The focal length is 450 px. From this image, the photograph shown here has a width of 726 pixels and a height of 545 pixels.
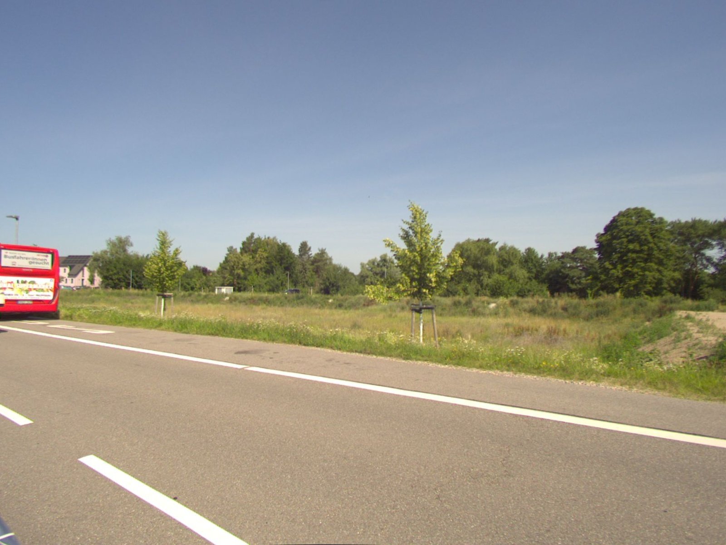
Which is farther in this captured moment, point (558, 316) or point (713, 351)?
point (558, 316)

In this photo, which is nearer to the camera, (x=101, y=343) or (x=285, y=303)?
(x=101, y=343)

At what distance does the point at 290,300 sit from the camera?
7042cm

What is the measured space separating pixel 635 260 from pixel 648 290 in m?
4.99

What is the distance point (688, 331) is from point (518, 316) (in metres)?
25.6

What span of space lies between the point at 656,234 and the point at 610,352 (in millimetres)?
49036

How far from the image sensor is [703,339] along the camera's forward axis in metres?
19.6

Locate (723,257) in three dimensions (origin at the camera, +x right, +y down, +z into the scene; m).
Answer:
(54.20, -2.16, 72.95)

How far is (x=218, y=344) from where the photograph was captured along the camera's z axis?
1104cm

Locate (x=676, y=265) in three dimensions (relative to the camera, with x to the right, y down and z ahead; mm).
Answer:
(49874, -1037, 76562)

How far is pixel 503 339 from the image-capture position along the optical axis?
32264 millimetres

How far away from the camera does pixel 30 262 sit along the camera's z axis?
1723 cm

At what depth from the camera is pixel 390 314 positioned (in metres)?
56.4

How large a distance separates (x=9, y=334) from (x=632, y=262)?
229ft

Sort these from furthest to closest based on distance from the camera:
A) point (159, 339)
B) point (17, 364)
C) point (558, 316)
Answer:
1. point (558, 316)
2. point (159, 339)
3. point (17, 364)

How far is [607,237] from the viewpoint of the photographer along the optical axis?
65078mm

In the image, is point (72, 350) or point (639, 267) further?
point (639, 267)

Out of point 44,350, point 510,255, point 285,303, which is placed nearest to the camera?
point 44,350

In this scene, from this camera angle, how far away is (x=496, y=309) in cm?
5132

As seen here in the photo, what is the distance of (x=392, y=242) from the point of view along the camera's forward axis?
12.1 meters

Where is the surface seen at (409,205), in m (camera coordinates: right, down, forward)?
(1.28, -1.80, 12.72)

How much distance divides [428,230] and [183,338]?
23.8ft

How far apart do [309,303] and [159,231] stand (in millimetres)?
48099
